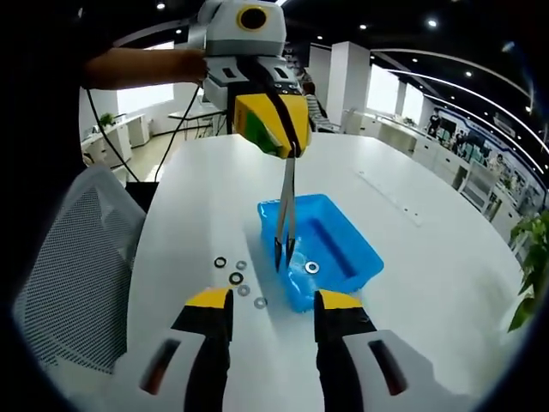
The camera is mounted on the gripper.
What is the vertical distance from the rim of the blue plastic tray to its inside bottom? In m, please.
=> 0.049 m
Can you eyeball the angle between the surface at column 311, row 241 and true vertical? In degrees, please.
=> 89 deg
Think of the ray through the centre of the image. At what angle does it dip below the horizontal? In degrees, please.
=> 36 deg
